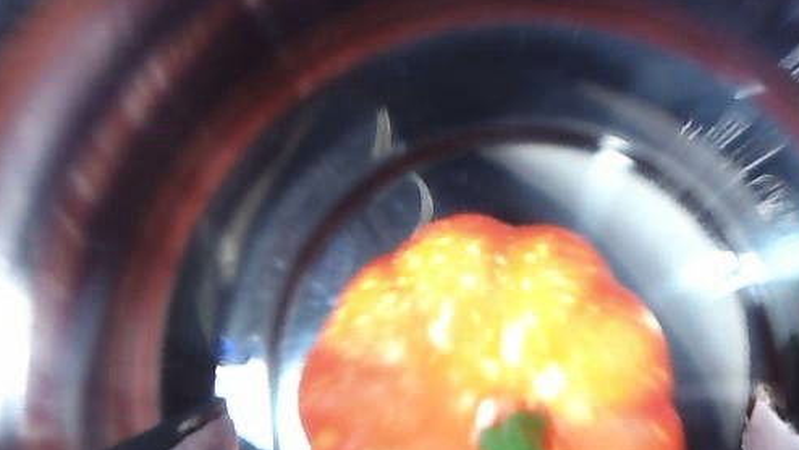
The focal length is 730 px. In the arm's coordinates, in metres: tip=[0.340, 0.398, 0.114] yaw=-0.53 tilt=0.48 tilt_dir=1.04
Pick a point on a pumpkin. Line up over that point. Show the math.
Pumpkin: at (489, 415)
Spot straight below the gripper: (492, 415)
Gap right in the picture: about -0.002 m
Gap up in the picture: about 0.001 m
Picture right, in the arm's axes = (cos(yaw), sin(yaw)) = (cos(-0.53), sin(-0.53)) = (0.863, -0.506)
Picture up, in the arm's axes = (-sin(yaw), cos(yaw)) = (0.506, 0.863)
Move = gap right * picture right + gap up * picture up = -0.002 * (0.863, -0.506) + 0.001 * (0.506, 0.863) = (-0.001, 0.002) m
Target = tip + move = (0.340, 0.398) + (-0.001, 0.002) = (0.339, 0.400) m
Length of the move = sqrt((-0.001)^2 + 0.002^2) = 0.002 m
Already lined up (within 0.02 m)? 0.002 < 0.02, so yes
